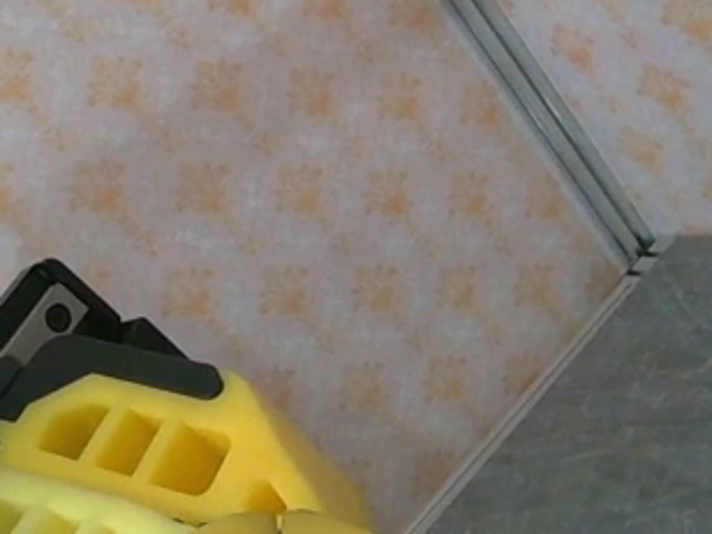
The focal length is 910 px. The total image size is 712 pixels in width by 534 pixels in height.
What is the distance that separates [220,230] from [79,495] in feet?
2.284

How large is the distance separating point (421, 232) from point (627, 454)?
0.292m

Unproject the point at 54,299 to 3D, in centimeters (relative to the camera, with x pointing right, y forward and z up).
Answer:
(-6.4, 18.8, -0.7)

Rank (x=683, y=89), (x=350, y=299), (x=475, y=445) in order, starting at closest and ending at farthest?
1. (x=683, y=89)
2. (x=350, y=299)
3. (x=475, y=445)

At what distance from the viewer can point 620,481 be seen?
2.327ft

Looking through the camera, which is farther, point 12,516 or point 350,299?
point 350,299

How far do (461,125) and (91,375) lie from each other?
0.805 meters

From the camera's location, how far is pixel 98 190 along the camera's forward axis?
0.766 metres

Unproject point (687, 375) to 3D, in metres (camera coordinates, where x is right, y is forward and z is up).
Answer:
(0.266, 0.756, -0.087)

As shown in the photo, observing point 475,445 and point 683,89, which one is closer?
point 683,89

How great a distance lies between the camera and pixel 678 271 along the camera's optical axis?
88.4 centimetres

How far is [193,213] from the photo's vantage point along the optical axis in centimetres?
80.4

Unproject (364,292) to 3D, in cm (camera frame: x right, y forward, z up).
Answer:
(0.6, 88.2, -2.4)

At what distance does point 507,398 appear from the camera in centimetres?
95.9

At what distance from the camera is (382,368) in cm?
89.5

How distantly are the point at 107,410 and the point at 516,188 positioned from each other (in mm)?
845

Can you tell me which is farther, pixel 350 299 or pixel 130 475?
pixel 350 299

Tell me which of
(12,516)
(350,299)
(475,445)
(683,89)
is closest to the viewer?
(12,516)

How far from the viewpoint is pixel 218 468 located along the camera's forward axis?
0.132m

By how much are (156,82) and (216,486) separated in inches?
27.77

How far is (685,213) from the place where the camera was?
0.929 m

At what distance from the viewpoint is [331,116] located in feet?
2.818

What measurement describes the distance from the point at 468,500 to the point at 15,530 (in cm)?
71.1
